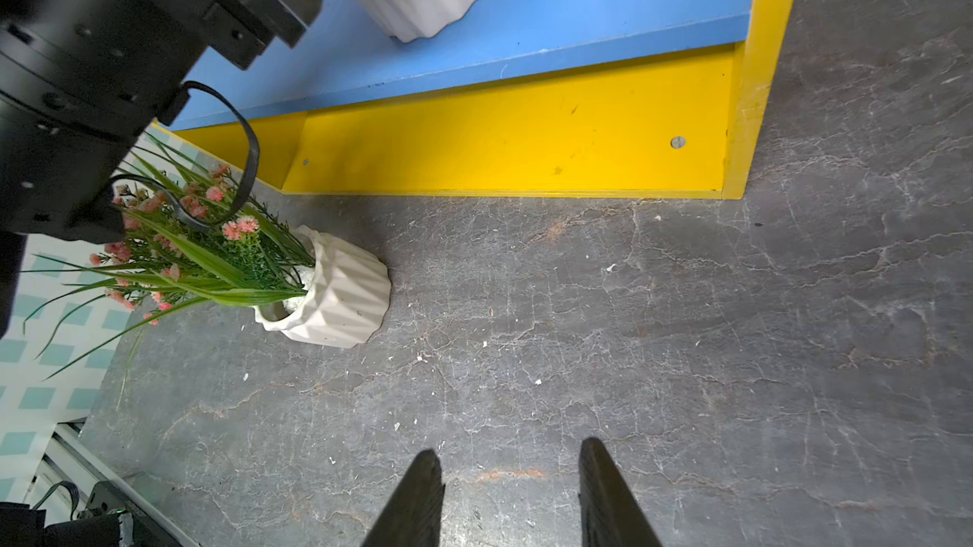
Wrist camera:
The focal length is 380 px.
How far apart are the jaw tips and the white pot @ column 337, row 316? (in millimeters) The distance separating the white pot @ column 337, row 316 from the fingertips is 262mm.
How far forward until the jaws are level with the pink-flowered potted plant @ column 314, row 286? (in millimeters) The forward distance from the fingertips along the tool axis to the pink-flowered potted plant @ column 314, row 286 is 196mm.
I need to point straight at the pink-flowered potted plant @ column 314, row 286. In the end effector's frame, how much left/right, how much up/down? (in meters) The in-plane displacement from the gripper axis to the pink-flowered potted plant @ column 314, row 286 amounts to 0.150m left and 0.059m down.
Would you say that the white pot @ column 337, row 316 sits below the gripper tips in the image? No.
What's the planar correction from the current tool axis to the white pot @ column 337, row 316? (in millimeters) To line the gripper up with the white pot @ column 337, row 316 in its own frame, it should move 140mm left and 89mm down.
